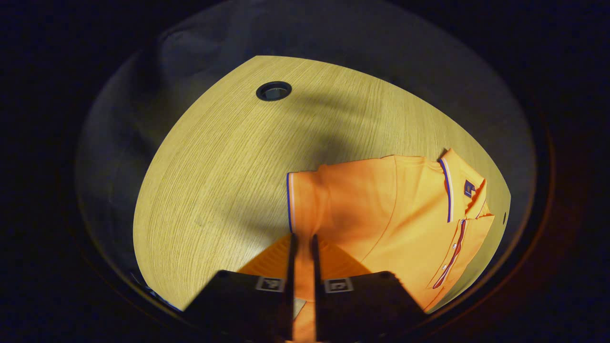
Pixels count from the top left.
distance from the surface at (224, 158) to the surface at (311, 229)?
13.6 centimetres
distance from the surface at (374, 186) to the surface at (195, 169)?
22.2 centimetres
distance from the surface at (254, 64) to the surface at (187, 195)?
32.3 centimetres
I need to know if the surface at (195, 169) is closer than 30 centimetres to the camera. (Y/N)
Y
